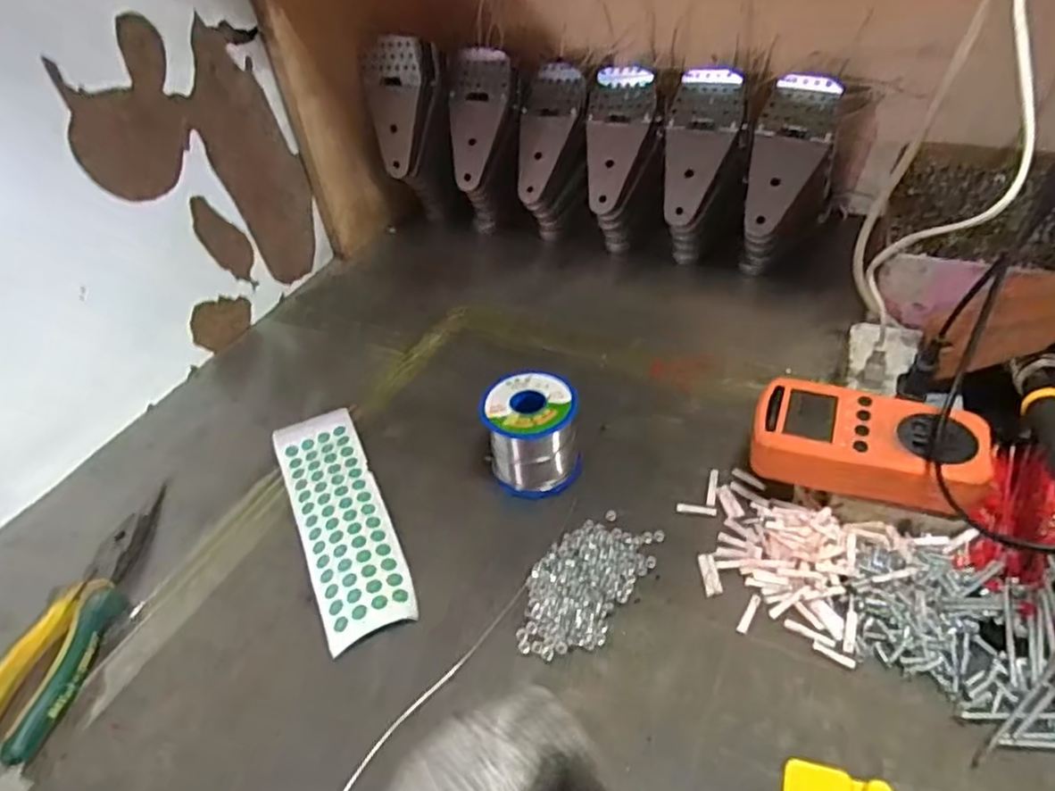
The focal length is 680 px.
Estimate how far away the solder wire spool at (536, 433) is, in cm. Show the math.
Edges: (529, 370), (529, 497)
Actual size ~ 9.1 cm
Size in pixels = 497 - 370 = 127 px
Distance = focal length * actual size / size in pixels = 680 * 9.1 / 127 = 48.7 cm
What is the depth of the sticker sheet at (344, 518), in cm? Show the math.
Edges: (315, 417), (374, 632)
Actual size ~ 15.9 cm
Size in pixels = sqrt((374 - 315)**2 + (632 - 417)**2) = 223 px
Distance = focal length * actual size / size in pixels = 680 * 15.9 / 223 = 48.5 cm
